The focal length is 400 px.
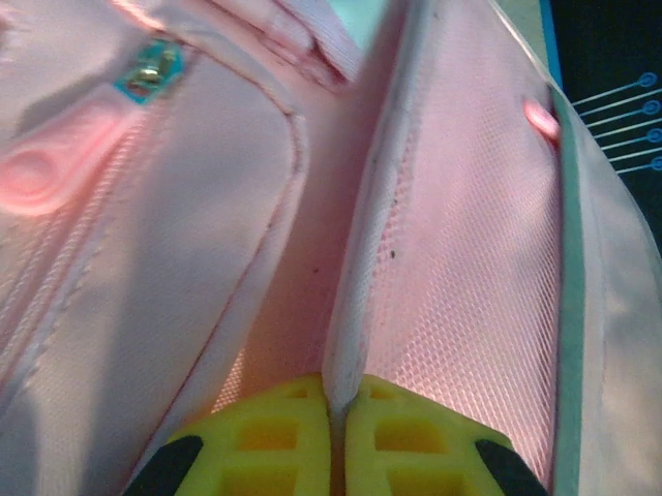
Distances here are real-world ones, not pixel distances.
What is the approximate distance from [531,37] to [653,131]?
20.1cm

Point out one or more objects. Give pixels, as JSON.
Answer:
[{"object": "bag", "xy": [467, 258]}]

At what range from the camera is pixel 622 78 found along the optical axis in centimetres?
53.8

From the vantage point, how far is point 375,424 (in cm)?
6.8

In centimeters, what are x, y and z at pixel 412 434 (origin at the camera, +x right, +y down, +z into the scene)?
(1.4, 3.3, 7.1)

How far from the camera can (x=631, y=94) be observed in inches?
20.90

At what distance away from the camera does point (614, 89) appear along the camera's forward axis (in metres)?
0.545

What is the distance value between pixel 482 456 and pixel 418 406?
16 mm

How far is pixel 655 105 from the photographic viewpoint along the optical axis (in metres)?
0.513

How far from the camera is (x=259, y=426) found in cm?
7.0

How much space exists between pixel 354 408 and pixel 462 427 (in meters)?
0.019

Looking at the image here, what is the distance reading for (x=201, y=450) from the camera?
2.36 inches

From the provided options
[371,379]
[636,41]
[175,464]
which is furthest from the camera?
[636,41]

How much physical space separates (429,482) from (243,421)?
0.103ft

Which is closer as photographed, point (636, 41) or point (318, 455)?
point (318, 455)

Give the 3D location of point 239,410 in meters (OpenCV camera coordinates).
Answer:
(-0.016, 0.029, 0.071)

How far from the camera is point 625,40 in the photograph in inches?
21.02

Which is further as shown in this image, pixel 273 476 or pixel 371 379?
pixel 371 379
